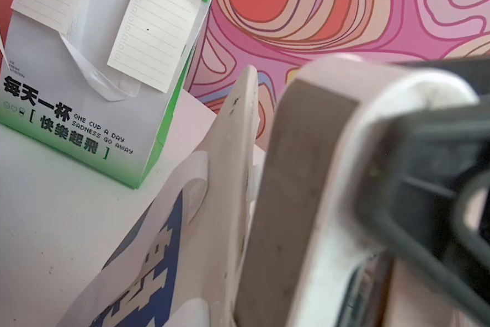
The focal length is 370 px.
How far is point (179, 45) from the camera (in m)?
0.422
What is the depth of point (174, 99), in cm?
48.9
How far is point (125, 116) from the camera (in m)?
0.452
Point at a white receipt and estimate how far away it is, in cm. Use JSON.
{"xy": [166, 0], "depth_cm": 41.2}
